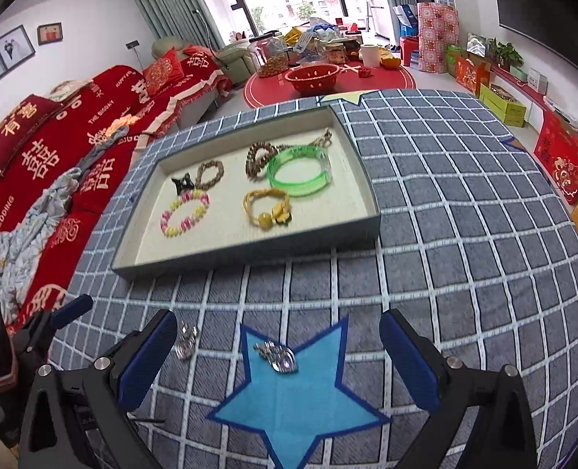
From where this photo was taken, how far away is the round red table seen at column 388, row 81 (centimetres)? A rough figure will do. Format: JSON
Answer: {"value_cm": 66}
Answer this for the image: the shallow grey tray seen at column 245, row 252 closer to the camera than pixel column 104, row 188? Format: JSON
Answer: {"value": true}
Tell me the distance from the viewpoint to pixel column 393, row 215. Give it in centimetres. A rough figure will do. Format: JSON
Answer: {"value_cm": 21}
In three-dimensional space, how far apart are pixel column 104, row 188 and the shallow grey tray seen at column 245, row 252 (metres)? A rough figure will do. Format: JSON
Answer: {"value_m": 0.97}
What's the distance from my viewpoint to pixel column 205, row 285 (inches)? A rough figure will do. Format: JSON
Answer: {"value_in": 9}
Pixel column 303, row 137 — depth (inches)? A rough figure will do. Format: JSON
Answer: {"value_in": 13}
